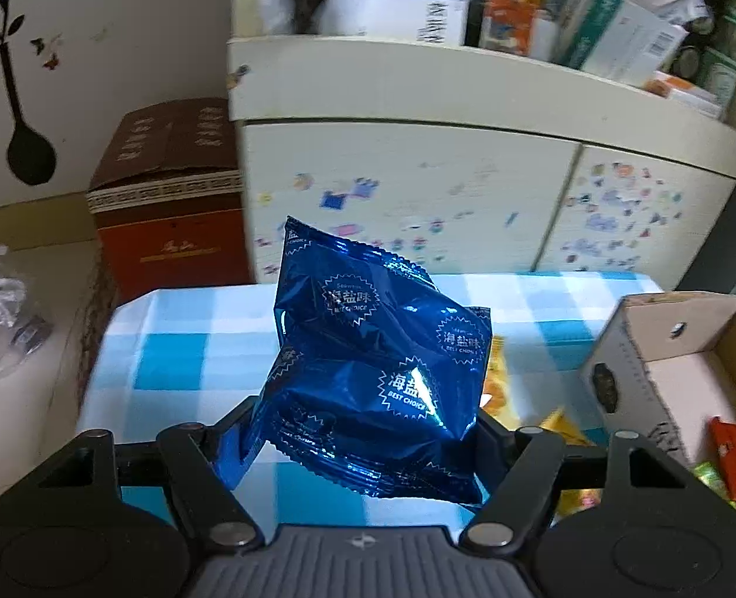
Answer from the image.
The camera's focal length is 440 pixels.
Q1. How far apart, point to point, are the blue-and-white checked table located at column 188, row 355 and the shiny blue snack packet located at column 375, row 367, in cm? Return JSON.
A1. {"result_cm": 23.6}

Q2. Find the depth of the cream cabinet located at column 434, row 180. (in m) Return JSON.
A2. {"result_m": 0.323}

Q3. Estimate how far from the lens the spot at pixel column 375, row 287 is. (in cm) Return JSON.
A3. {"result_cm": 13.5}

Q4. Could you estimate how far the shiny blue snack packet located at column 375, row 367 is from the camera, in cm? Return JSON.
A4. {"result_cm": 11.9}

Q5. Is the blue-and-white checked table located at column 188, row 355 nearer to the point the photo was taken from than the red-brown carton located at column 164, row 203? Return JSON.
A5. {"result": true}

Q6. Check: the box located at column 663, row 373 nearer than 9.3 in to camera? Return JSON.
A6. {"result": false}

